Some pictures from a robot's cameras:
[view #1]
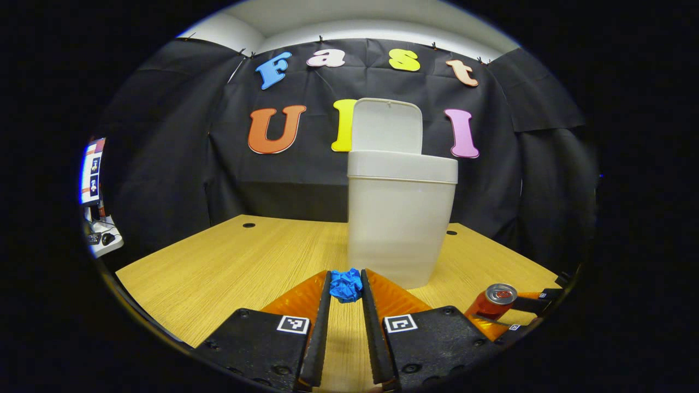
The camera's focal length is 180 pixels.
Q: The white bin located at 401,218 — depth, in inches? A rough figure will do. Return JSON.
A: {"value_in": 10}
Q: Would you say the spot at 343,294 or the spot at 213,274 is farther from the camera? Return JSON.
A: {"value": "spot at 213,274"}
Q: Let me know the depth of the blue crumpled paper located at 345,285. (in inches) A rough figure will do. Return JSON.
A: {"value_in": 5}
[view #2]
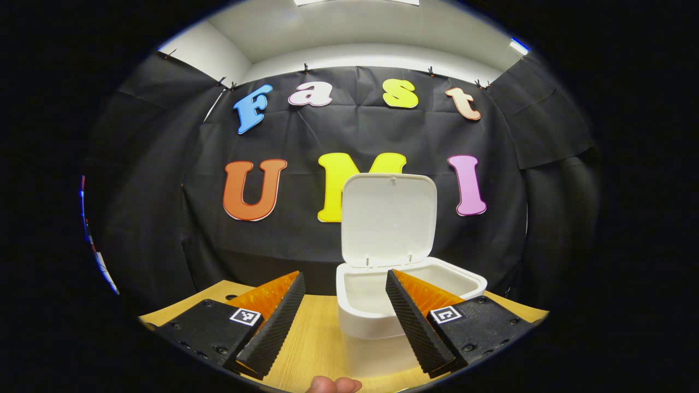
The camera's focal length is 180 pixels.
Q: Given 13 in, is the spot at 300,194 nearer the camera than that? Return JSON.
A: {"value": false}
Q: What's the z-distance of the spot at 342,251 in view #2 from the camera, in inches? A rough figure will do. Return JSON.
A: {"value_in": 12}
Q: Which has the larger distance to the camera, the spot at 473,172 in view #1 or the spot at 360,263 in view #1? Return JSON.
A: {"value": "spot at 473,172 in view #1"}
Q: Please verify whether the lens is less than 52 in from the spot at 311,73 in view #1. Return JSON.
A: {"value": true}
